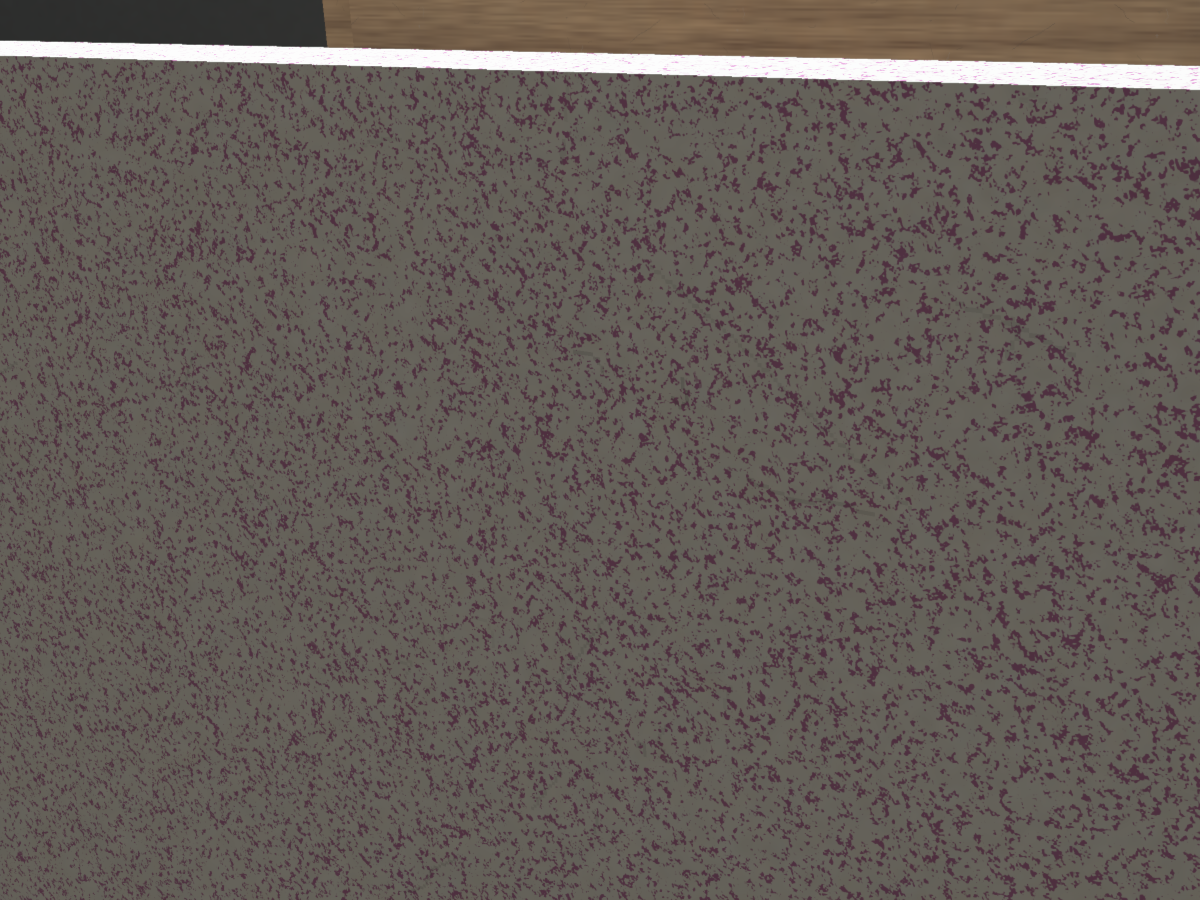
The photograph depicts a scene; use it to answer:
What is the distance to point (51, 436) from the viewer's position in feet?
1.217

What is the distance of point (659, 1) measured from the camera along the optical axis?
631 mm

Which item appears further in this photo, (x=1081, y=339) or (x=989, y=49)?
(x=989, y=49)

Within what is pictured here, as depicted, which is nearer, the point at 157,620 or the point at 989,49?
the point at 157,620

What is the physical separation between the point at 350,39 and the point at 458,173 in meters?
0.480

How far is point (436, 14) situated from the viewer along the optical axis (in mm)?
693

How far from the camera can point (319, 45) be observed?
4.097 m

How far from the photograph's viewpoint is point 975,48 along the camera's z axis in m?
0.566

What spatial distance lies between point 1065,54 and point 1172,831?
35.7cm

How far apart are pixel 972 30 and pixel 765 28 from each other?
77 mm

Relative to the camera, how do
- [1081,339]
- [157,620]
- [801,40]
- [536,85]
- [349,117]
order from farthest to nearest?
[801,40], [157,620], [349,117], [536,85], [1081,339]

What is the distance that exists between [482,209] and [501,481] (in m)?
0.046

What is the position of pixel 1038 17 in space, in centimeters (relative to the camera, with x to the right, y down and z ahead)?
(13.6, -13.4, 55.0)

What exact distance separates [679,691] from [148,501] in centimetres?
12.8

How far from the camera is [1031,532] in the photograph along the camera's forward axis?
0.243 metres

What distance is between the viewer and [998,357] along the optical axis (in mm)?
238

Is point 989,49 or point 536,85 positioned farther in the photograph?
point 989,49

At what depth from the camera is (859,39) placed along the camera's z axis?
0.589 meters

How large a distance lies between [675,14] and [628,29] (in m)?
0.021

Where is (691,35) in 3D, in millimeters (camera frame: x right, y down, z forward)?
(32, -146, 627)

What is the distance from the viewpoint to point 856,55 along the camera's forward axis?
0.591 metres

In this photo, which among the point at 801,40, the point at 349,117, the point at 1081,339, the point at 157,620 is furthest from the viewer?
the point at 801,40

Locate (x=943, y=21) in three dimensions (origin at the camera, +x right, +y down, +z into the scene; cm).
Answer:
(11.0, -13.7, 56.9)
